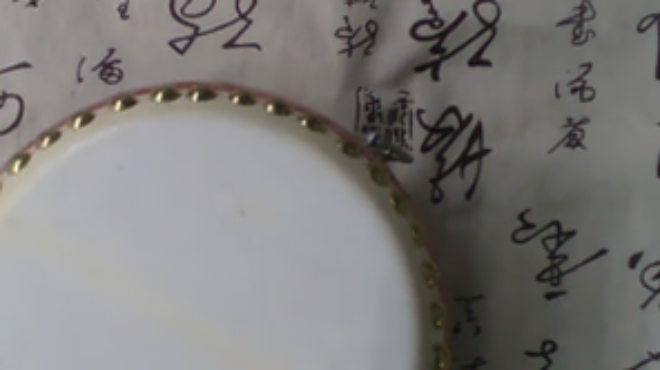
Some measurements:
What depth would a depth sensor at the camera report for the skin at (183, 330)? Depth: 29.8 cm.
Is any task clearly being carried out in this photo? No, none is evident
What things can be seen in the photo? A round white-topped object edged with gold-coloured studs, and a sheet covered in black calligraphy.
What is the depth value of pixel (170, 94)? About 31.4 cm from the camera.
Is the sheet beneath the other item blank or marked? It is marked with black brush-style characters.
